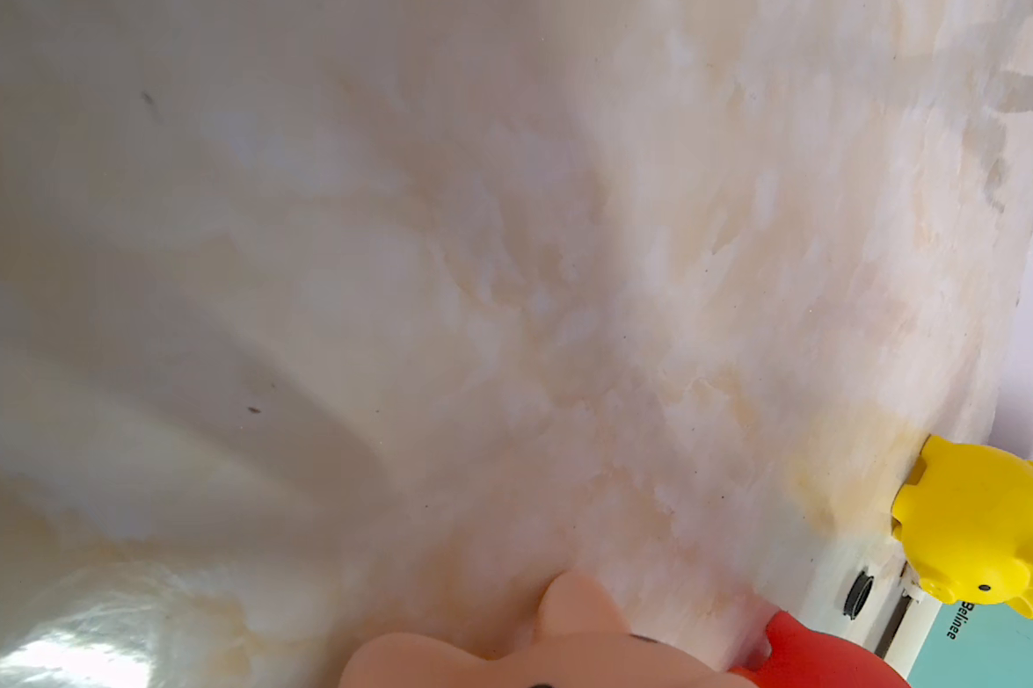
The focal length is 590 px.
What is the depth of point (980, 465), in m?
0.446
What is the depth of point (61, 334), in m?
0.073
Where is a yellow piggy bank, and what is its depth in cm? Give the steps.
Pixel: (978, 499)
Edge pixels: (964, 600), (994, 448)
Apparent size = √((994 - 964)² + (600 - 448)²) = 155 px
Real size ≈ 11.0 cm
Depth = focal length × real size / apparent size = 590 × 11.0 / 155 = 41.9 cm
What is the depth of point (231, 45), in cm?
7.5
